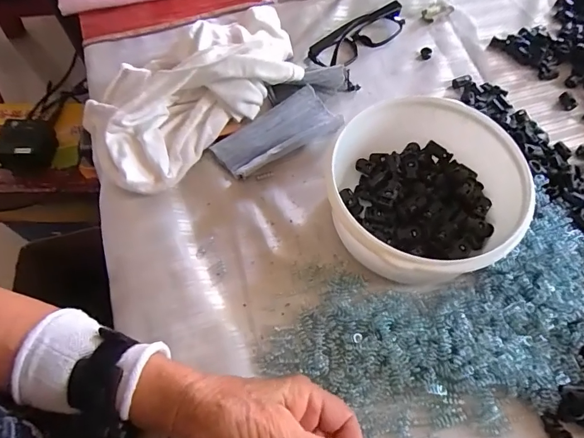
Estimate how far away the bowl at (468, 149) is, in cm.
35.6
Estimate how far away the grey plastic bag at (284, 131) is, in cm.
42.6
